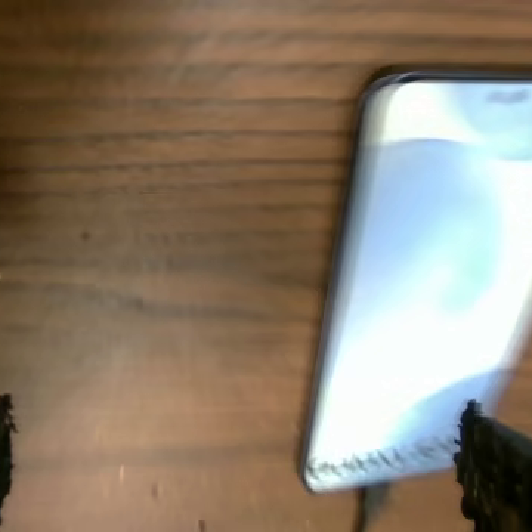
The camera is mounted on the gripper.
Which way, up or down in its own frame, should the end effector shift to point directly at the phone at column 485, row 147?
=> Up
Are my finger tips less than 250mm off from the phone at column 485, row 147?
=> Yes
